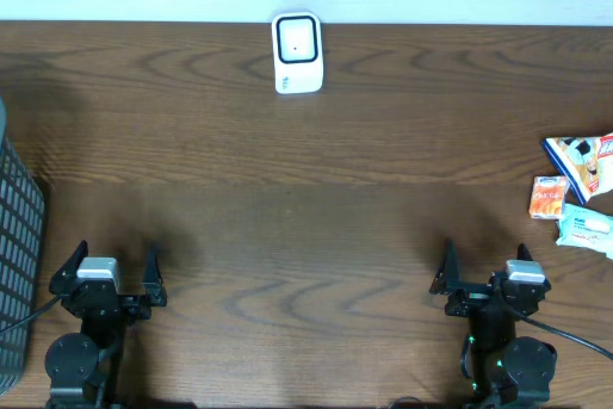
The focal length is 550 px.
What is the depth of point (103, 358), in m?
0.609
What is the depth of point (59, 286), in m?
0.691
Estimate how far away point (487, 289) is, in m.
0.696
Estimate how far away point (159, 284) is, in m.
0.694
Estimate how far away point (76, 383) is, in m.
0.573
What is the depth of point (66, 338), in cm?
59.4
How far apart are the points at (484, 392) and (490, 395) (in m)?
0.009
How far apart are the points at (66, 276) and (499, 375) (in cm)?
53.5
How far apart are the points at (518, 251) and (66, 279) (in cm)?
61.1
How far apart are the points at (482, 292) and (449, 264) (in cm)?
5.4
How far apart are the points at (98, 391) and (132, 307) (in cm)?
10.8
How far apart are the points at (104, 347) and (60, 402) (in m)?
0.094
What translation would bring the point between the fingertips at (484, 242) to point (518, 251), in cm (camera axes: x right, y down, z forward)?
4.6, 1.2, -0.1
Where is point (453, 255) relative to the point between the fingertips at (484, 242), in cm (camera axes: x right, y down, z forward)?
-5.4, 1.6, -3.0
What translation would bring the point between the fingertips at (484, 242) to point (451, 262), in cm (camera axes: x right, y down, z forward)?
-6.0, 2.5, -4.0
